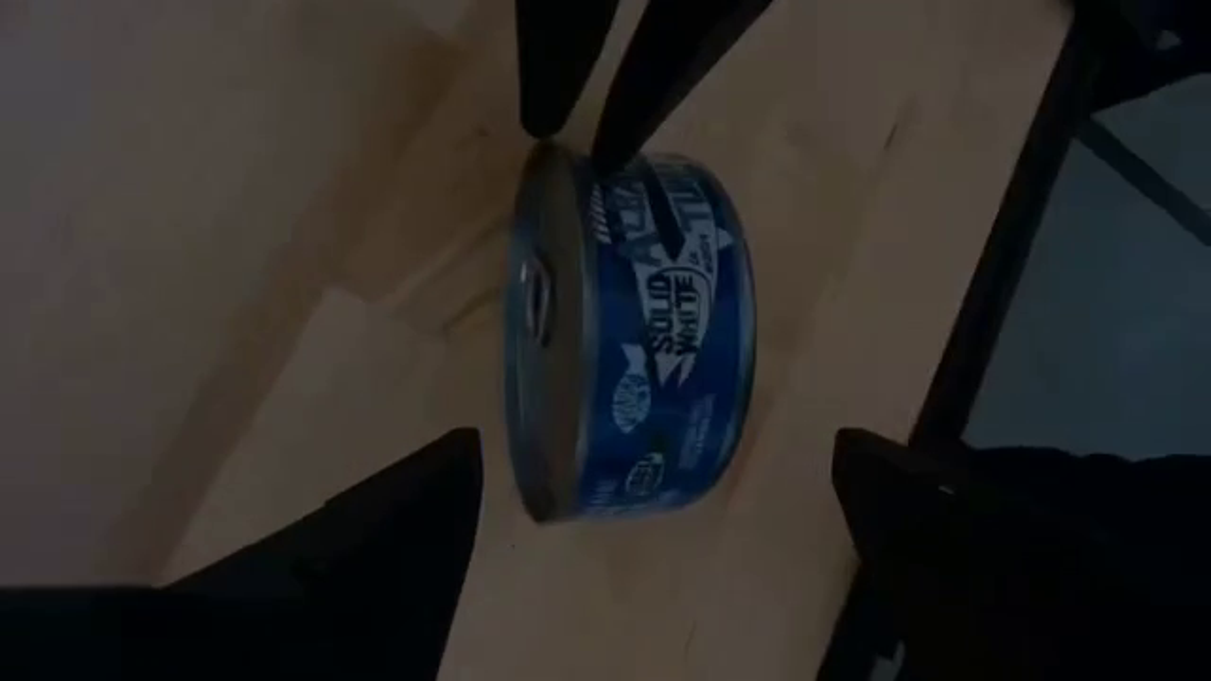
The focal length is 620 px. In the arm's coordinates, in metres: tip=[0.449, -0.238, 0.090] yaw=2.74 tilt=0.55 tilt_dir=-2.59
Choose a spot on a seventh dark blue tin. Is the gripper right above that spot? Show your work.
Seventh dark blue tin: at (634, 339)
Spot straight below the gripper: (666, 452)
Error right in the image: about -0.010 m
Error up in the image: about 0.019 m
Image right, in the arm's axes = (cos(yaw), sin(yaw)) = (cos(2.74), sin(2.74)) = (-0.920, 0.391)
Image up, in the arm's axes = (-sin(yaw), cos(yaw)) = (-0.391, -0.920)
Move = error right * image right + error up * image up = -0.010 * (-0.920, 0.391) + 0.019 * (-0.391, -0.920) = (0.002, -0.021) m
Target = tip + move = (0.449, -0.238) + (0.002, -0.021) = (0.451, -0.259) m
Length of the move = sqrt(0.002^2 + (-0.021)^2) = 0.021 m
Lined up (within 0.02 m)? 0.021 >= 0.02, so no
